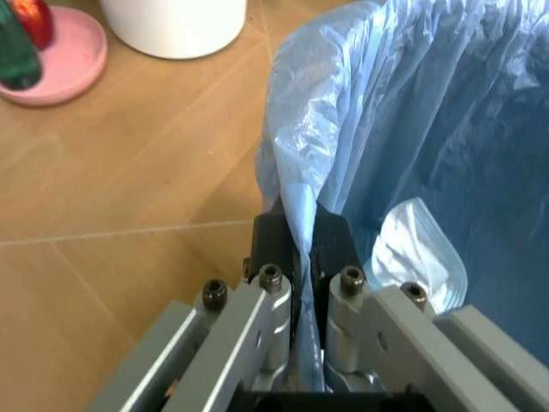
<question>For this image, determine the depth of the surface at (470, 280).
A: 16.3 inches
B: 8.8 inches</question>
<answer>B</answer>
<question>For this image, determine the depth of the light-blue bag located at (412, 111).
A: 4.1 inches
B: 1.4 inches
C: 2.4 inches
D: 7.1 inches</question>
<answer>D</answer>
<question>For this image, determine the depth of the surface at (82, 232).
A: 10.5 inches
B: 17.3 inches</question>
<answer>B</answer>
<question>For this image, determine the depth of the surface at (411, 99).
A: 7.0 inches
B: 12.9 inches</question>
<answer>A</answer>
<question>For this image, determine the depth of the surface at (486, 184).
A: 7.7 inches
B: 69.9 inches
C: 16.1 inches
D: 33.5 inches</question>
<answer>A</answer>
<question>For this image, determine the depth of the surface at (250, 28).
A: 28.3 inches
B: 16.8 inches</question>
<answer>A</answer>
